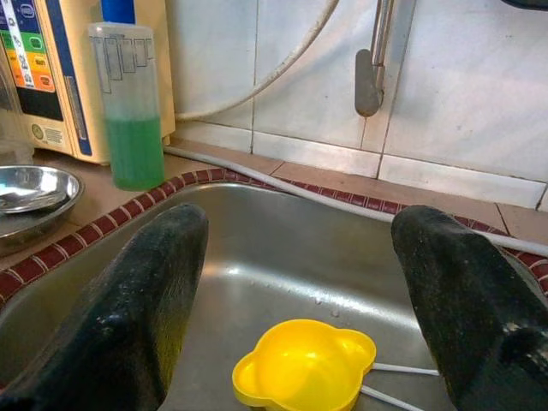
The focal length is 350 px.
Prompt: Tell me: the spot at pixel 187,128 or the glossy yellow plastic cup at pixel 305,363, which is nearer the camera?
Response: The glossy yellow plastic cup at pixel 305,363

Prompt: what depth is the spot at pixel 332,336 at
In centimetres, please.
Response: Approx. 37.3 cm

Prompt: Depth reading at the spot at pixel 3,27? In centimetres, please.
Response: Approx. 37.1 cm

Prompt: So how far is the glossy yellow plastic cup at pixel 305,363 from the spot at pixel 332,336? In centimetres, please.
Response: Approx. 4.2 cm

